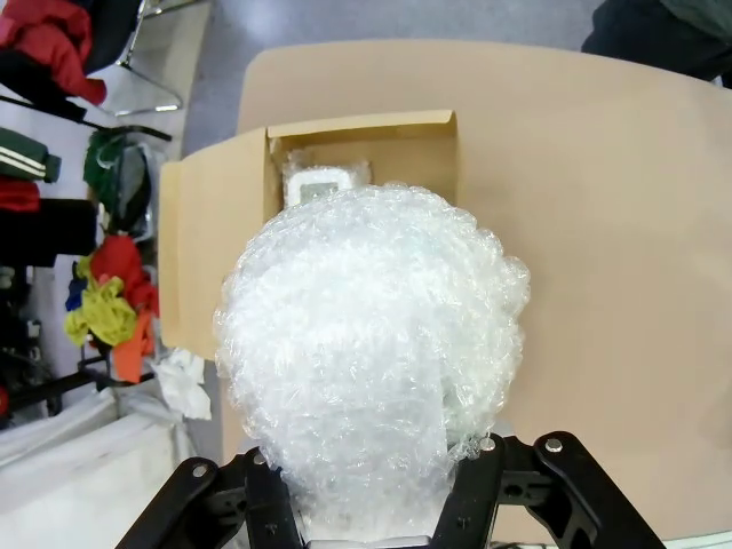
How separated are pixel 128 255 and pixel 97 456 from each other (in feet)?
2.529

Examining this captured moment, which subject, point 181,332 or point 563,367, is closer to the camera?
point 563,367

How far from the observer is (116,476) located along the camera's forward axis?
47.90 inches

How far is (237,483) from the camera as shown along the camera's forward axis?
0.098m

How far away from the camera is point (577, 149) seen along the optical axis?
0.397 metres

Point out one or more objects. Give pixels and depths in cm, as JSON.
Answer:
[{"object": "wrapped clock", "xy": [317, 182], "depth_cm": 40.4}, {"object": "box", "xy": [219, 219], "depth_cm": 42.4}]

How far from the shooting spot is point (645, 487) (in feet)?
1.286

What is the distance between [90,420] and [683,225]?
6.548 ft

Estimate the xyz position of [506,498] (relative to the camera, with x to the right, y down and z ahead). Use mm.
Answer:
(38, 60, 101)

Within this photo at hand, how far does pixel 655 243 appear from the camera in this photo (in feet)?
1.251

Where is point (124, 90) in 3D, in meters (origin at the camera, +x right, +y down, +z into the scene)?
(-1.183, -0.921, 1.616)

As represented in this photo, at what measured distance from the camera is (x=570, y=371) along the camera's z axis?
0.413 metres

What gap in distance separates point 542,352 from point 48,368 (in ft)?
8.020

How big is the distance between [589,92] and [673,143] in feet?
0.381

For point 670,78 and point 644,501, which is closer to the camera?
point 670,78

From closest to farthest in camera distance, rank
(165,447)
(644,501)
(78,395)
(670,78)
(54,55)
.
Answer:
1. (670,78)
2. (644,501)
3. (54,55)
4. (165,447)
5. (78,395)

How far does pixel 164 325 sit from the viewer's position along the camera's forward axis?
19.04 inches

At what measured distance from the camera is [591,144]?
1.288 feet
